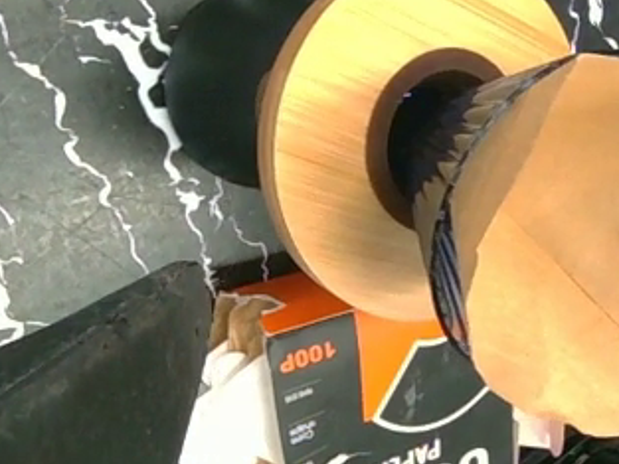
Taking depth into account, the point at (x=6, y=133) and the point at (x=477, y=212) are 23.0 centimeters apart.
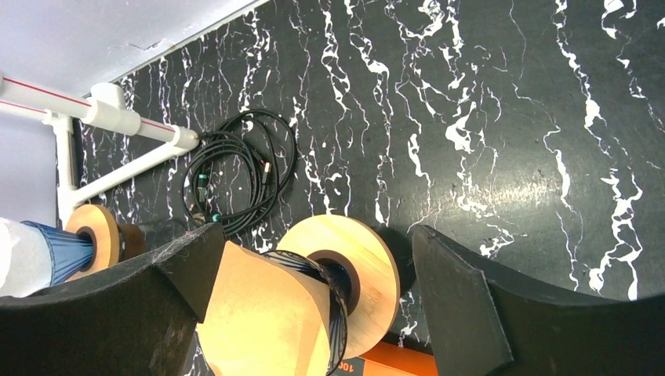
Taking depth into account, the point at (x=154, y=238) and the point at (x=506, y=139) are 56.3 centimeters apart.
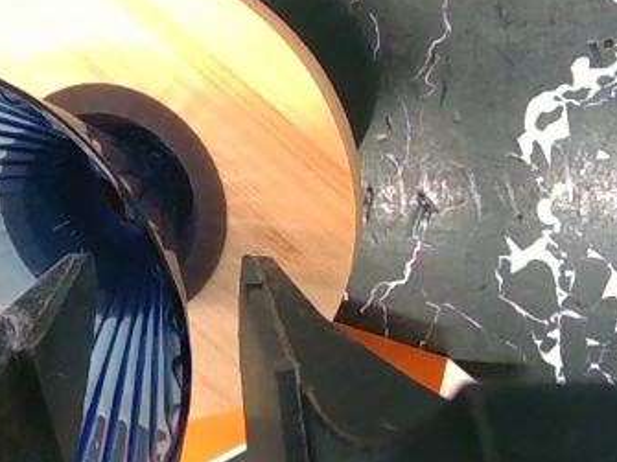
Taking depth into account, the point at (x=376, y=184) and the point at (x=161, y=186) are 15.5 centimeters apart.
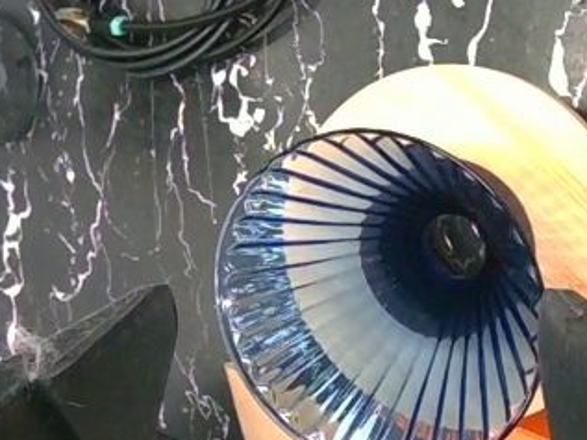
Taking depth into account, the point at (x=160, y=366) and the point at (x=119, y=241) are 38.7 centimeters apart.
